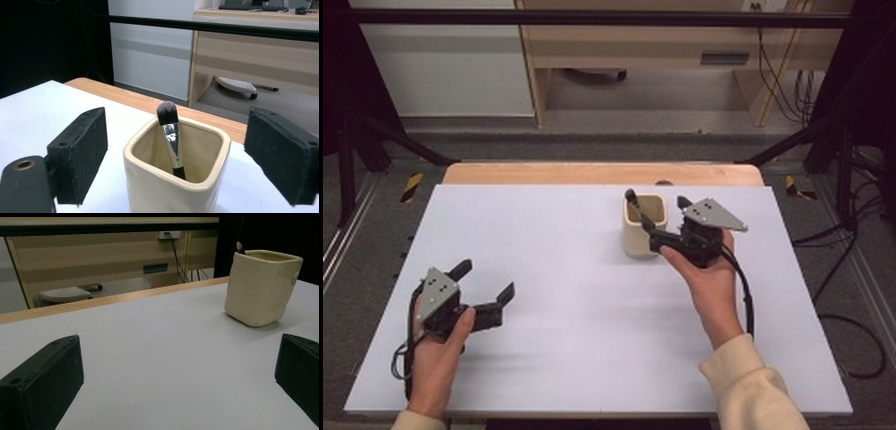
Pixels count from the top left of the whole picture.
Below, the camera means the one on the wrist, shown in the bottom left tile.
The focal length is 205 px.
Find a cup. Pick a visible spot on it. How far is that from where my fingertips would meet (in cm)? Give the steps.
Where the fingertips would meet: at (174, 343), depth ~ 11.4 cm
Cup: at (262, 287), depth ~ 29.6 cm
Ahead = object depth - fingertip depth = 29.6 - 11.4 = 18.2 cm
Right of the fingertips ~ 14.2 cm
Down from the fingertips ~ -7.0 cm
Straight-line distance = sqrt(ahead**2 + right**2 + down**2) = sqrt(18.2**2 + 14.2**2 + (-7.0)**2) = 24.1 cm
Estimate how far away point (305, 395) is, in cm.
7.9
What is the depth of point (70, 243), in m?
1.237
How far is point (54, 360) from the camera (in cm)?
7.2
